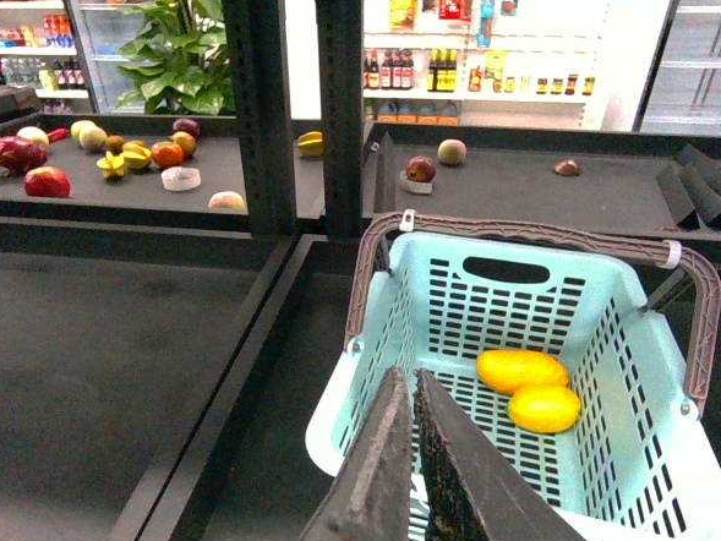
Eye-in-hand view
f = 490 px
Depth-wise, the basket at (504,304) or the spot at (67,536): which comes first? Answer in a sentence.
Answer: In the comparison between the basket at (504,304) and the spot at (67,536), the closer to the camera is the spot at (67,536).
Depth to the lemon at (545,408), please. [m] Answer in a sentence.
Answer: In camera coordinates, the lemon at (545,408) has a depth of 0.579 m.
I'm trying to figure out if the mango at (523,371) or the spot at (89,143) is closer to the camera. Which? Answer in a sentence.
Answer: Between the spot at (89,143) and the mango at (523,371), the nearer to the camera turns out to be the mango at (523,371).
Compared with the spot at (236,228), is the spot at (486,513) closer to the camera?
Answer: Yes.
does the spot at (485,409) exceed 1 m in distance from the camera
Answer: No.
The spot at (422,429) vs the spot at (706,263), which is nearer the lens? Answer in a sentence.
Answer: Of the spot at (422,429) and the spot at (706,263), nearest the camera position is the spot at (422,429).
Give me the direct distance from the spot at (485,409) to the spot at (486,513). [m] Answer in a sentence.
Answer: In the real scene, the spot at (485,409) and the spot at (486,513) are separated by 0.598 m, point to point.
